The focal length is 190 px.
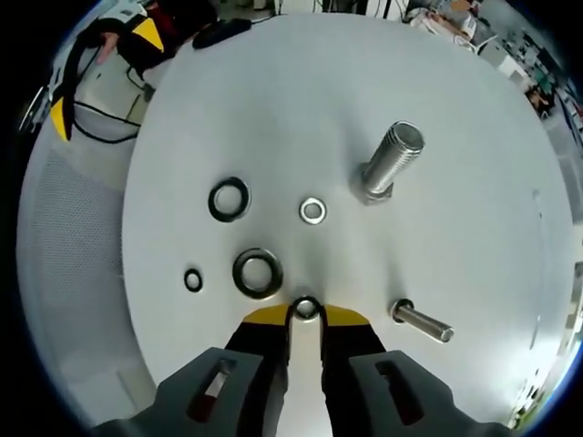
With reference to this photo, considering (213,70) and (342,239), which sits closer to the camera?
(342,239)

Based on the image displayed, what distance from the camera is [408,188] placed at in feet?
0.443

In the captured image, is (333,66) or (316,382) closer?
(316,382)

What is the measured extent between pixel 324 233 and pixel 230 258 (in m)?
0.069

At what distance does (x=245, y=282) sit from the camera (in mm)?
126

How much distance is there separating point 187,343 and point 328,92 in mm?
263

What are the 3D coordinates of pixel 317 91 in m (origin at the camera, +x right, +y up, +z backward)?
(0.018, 0.127, -0.158)

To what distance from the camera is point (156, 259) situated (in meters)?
0.133

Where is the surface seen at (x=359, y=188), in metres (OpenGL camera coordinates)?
(0.044, 0.024, -0.136)

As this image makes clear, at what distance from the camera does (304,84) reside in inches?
6.32

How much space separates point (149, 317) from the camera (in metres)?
0.123

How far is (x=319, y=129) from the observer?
148 mm

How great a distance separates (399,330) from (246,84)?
0.272 meters

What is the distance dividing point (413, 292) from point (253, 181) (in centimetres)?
14.7

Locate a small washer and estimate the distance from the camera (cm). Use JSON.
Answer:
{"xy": [307, 309], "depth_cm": 12.1}

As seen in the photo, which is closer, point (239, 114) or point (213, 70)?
point (239, 114)

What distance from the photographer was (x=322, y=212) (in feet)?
0.440

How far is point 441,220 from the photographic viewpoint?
129 mm
